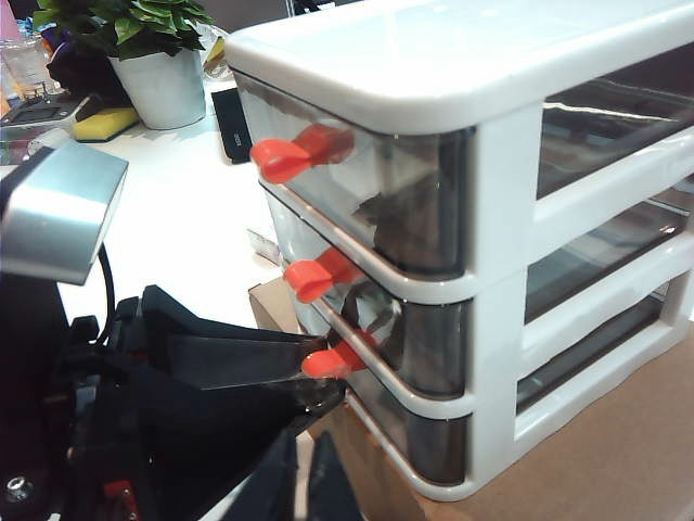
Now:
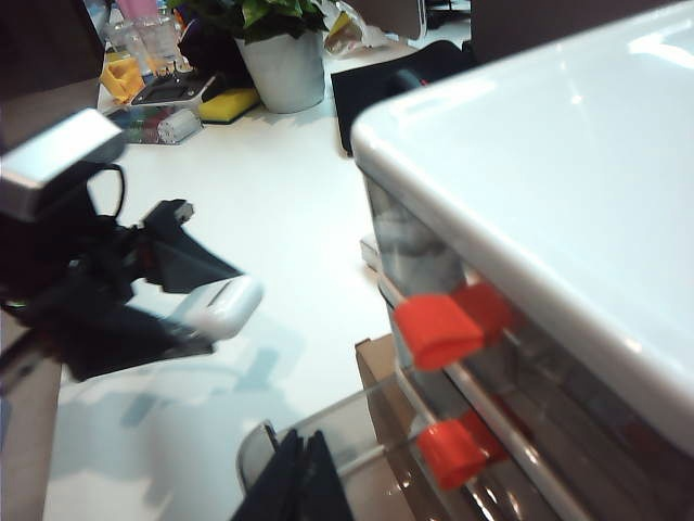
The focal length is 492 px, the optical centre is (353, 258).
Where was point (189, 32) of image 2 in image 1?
[58, 53]
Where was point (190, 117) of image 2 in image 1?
[63, 136]
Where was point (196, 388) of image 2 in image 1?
hidden
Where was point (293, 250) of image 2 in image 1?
[183, 246]
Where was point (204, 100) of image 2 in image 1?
[78, 119]
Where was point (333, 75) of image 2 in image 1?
[213, 94]
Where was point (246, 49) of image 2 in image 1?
[121, 66]
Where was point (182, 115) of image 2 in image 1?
[54, 134]
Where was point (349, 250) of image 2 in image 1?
[239, 241]
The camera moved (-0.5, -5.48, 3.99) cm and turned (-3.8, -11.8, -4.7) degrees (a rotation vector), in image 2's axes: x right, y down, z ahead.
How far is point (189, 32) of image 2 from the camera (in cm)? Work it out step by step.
Same point in image 1: (58, 53)
Lens distortion: small
With the camera's turn undone = (58, 53) rotated by (3.8, 11.8, 4.7) degrees = (193, 16)
Disparity in y = 16 - 32 = -16 px
Pixels from centre = 16 - 258 = -242 px
Depth = (focal length * move down - pixels from centre * move ahead) / disparity = (492 * (-5.48) - (-242) * 3.99) / (-16) = (-2696.16 - (-965.58)) / (-16) = -1730.58 / (-16) = 108.2 cm
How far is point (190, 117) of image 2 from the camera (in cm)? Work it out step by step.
Same point in image 1: (63, 136)
Lens distortion: small
With the camera's turn undone = (63, 136) rotated by (3.8, 11.8, 4.7) degrees = (193, 95)
Disparity in y = 95 - 117 = -22 px
Pixels from centre = 95 - 258 = -163 px
Depth = (focal length * move down - pixels from centre * move ahead) / disparity = (492 * (-5.48) - (-163) * 3.99) / (-22) = (-2696.16 - (-650.37)) / (-22) = -2045.79 / (-22) = 93.0 cm
